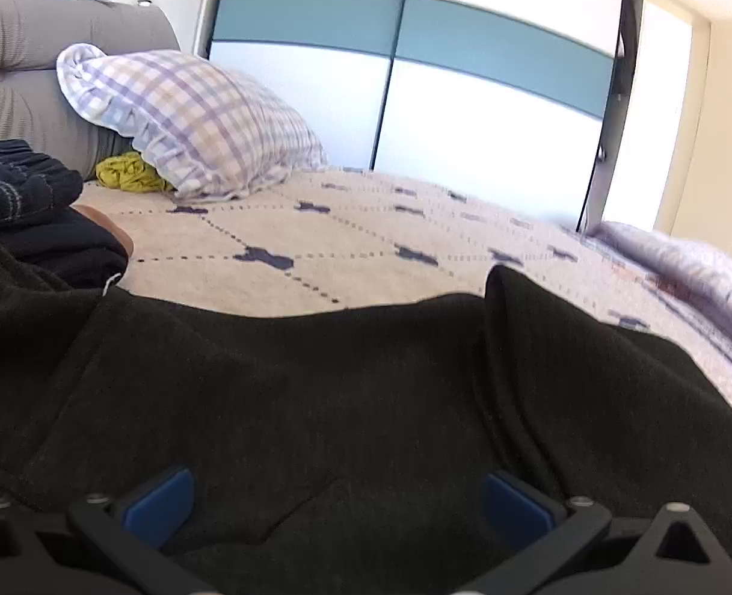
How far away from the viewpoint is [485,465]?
175mm

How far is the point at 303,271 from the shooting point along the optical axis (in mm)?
417

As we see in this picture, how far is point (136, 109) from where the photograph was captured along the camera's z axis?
610mm

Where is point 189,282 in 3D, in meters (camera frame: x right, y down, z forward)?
(-0.135, -0.014, 0.330)

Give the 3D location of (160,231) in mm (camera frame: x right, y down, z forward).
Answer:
(-225, -80, 461)

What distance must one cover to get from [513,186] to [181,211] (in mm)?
1385

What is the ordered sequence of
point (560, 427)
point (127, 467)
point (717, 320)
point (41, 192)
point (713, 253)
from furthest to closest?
point (713, 253), point (717, 320), point (41, 192), point (560, 427), point (127, 467)

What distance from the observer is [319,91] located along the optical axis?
1.577 m

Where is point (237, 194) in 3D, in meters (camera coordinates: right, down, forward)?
(-0.196, -0.165, 0.672)

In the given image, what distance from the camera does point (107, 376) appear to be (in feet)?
0.477

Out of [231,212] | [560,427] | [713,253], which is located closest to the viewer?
[560,427]

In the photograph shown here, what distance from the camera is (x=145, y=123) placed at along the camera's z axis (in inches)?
24.25

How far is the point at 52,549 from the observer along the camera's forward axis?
6.4 cm

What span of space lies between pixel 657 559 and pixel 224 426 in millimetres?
151

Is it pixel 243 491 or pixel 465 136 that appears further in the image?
pixel 465 136

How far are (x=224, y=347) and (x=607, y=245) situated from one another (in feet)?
4.062

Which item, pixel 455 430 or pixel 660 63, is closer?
pixel 455 430

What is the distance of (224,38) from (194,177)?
127.8cm

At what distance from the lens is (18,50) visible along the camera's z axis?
453 mm

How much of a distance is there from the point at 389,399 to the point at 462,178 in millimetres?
1566

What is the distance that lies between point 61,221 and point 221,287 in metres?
0.136

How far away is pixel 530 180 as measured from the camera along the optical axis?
5.345 ft

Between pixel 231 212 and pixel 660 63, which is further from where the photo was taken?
pixel 660 63
